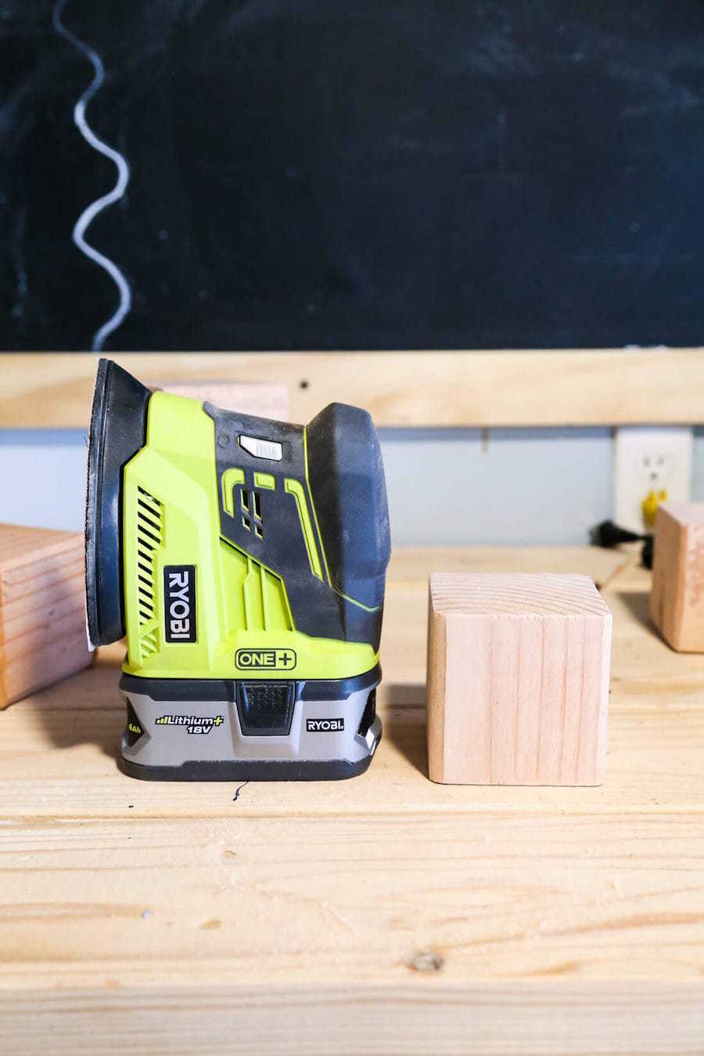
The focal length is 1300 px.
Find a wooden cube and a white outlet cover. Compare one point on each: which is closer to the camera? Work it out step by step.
Wooden cube: pixel (517, 678), depth ≈ 60.8 cm
White outlet cover: pixel (649, 469), depth ≈ 109.5 cm
Depths: 60.8 < 109.5
Answer: wooden cube
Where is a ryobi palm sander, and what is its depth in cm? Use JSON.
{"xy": [238, 584], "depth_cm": 61.4}
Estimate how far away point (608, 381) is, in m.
1.070
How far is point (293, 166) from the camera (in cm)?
104.7
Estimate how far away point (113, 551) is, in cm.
59.2
